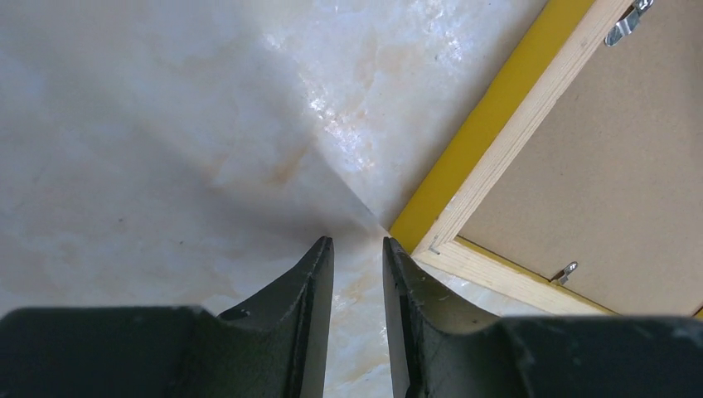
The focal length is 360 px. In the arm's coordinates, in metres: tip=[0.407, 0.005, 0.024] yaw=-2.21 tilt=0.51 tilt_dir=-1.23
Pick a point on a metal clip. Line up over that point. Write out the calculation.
Metal clip: pixel (626, 25)
Where the gripper would land: (351, 235)
Gap right in the picture ≈ 0.113 m
Gap up in the picture ≈ 0.083 m
Picture right, in the arm's axes = (cos(yaw), sin(yaw)) = (cos(-2.21), sin(-2.21)) = (-0.597, -0.803)
Picture up, in the arm's axes = (-sin(yaw), cos(yaw)) = (0.803, -0.597)
Move = gap right · picture right + gap up · picture up = 0.113 · (-0.597, -0.803) + 0.083 · (0.803, -0.597) = (-0.001, -0.140) m
Goal = tip + move = (0.407, 0.005) + (-0.001, -0.140) = (0.406, -0.135) m
Distance to move = √((-0.001)² + (-0.140)²) = 0.140 m
Lined up before the move (within 0.02 m)? 0.140 ≥ 0.02, so no
